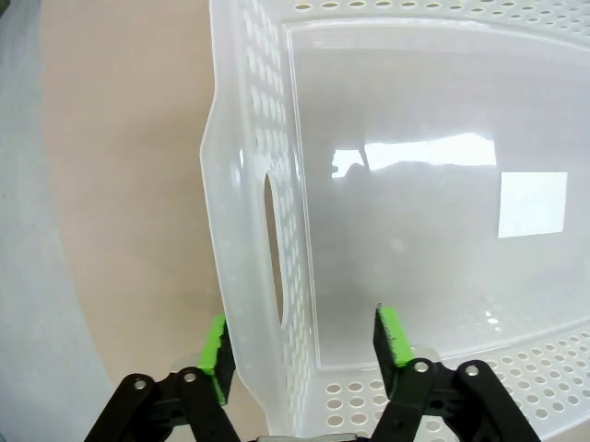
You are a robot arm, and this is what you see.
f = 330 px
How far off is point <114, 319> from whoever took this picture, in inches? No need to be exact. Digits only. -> 7
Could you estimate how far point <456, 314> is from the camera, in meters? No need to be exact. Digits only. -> 0.17
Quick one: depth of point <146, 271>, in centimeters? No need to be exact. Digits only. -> 17
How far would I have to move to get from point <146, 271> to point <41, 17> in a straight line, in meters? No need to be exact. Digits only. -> 0.18
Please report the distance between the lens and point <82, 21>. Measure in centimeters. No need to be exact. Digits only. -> 14
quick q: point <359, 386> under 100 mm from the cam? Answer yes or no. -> no
